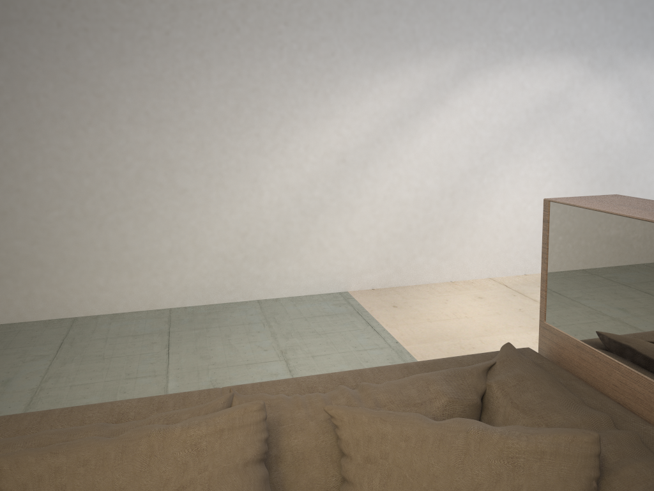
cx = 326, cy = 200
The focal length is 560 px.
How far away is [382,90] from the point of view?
3957mm

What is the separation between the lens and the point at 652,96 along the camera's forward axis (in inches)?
178

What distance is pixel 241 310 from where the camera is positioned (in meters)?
3.71

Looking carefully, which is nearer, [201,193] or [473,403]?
[473,403]

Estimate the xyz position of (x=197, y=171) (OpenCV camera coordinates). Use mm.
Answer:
(-854, -197, 3710)

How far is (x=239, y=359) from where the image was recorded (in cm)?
294

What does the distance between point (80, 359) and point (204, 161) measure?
4.63ft

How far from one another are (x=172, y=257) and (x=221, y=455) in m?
2.93

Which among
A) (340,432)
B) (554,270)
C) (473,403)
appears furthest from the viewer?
(554,270)

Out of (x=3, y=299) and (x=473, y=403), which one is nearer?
(x=473, y=403)

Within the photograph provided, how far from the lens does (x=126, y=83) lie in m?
3.53

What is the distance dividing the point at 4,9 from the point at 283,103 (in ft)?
5.70

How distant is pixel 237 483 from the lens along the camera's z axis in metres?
0.92

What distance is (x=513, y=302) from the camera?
12.4 feet

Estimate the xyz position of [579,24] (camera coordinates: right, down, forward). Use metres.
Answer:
(1.91, -1.34, 4.28)

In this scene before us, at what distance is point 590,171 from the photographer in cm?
447

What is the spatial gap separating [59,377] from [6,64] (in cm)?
187

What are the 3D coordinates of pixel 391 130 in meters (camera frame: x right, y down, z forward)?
(0.46, -0.50, 4.01)

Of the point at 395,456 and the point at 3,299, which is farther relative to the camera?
the point at 3,299

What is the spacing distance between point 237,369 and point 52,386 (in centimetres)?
87

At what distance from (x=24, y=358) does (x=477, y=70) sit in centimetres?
343

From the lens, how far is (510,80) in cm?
419

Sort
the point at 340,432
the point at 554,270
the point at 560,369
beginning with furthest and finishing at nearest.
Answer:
the point at 554,270
the point at 560,369
the point at 340,432
